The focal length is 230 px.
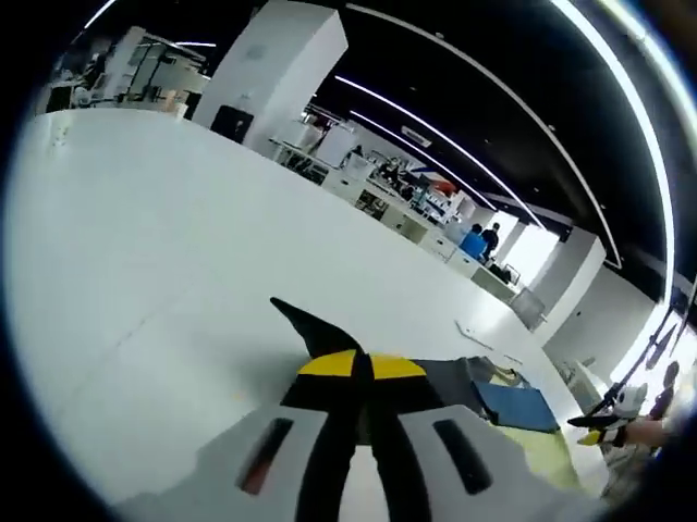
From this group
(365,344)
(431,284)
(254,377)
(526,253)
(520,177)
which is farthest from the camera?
(526,253)

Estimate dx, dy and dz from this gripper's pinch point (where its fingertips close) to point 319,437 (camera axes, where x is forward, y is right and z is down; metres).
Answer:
(-0.073, -0.009, 0.003)

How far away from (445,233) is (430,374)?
2784 mm

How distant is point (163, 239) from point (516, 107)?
127.95 inches

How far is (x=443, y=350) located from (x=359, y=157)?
196.7 cm

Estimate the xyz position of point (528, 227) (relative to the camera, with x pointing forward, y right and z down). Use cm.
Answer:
(489.5, 452.9, -74.6)

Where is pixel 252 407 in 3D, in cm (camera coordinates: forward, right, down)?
(12.8, -7.9, 11.1)

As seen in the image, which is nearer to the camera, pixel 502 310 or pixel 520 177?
pixel 502 310

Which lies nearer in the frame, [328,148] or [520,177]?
[328,148]

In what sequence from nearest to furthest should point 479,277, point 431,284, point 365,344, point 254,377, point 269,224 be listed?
point 254,377 < point 365,344 < point 269,224 < point 431,284 < point 479,277

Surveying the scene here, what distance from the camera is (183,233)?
232mm

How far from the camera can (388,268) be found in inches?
21.40

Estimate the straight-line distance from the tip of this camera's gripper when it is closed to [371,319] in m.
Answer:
0.203

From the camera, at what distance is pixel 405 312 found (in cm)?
39.5

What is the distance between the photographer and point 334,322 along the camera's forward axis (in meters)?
0.272

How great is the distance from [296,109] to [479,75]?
7.241 ft

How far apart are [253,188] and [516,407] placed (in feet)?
2.408

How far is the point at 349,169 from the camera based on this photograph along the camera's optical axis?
2040 millimetres

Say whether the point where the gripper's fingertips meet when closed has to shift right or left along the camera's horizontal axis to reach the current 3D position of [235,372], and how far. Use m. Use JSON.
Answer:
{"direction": "left", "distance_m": 0.095}

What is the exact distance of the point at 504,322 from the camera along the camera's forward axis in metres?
0.751

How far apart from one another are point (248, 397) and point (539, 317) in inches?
122.68

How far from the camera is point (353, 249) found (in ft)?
1.710

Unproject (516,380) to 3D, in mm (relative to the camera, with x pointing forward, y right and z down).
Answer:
(363, 348, 275)

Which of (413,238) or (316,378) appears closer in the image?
(316,378)

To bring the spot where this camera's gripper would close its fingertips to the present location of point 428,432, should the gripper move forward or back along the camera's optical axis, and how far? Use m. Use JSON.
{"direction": "back", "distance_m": 0.074}

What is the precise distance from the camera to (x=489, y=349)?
1.480 ft

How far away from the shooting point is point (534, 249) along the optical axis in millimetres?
4439
